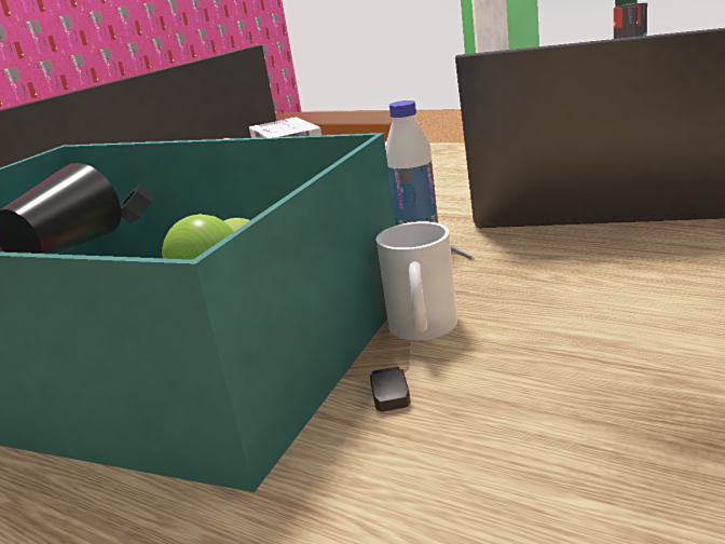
(1) How far back from the lens is the spot at column 684, row 60? Measure in cm. Answer in JSON.
Solution: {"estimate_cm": 70.8}
(2) For the cup at pixel column 59, row 213 and the laptop at pixel column 628, row 127, whose distance to the camera is larger? Answer in JSON.
Solution: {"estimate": "laptop"}
(3) Could you estimate how far the spot at column 487, row 24 is from the camera? Measure in cm. Answer in JSON.
Solution: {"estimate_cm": 206.9}
(4) Less than 30 centimeters from the camera: is that where the nut at pixel column 135, row 203 is? Answer in JSON.
Solution: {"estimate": false}
(5) Looking at this photo, what's the depth of the plug at pixel column 390, row 389? Measure in cm. Answer in JSON.
Solution: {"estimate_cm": 55.2}
(6) Estimate the distance between the camera and the spot at column 559, row 343. Measure in cm. Answer in JSON.
Solution: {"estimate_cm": 60.0}
(7) Estimate the distance between the camera and the spot at column 322, row 497. Measure in cm. Answer in JSON.
Solution: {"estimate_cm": 46.9}
(8) Distance from the cup at pixel column 59, row 213 to the nut at pixel column 135, row 203? Measure in cm. Answer in JSON.
Solution: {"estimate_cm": 7.5}
